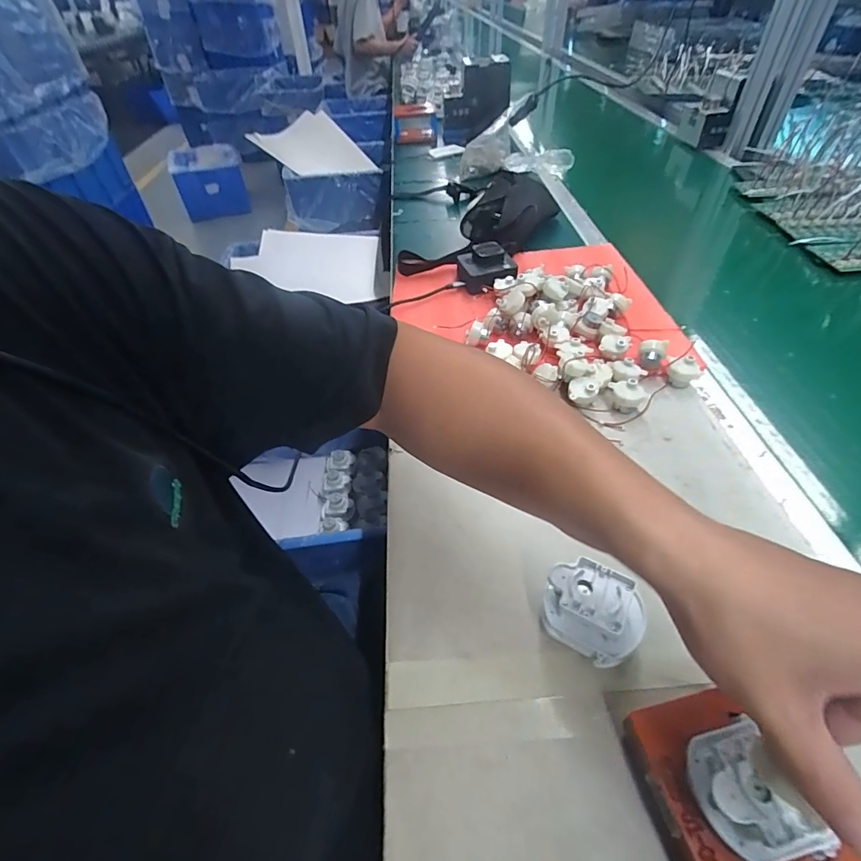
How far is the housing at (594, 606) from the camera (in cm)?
32.5
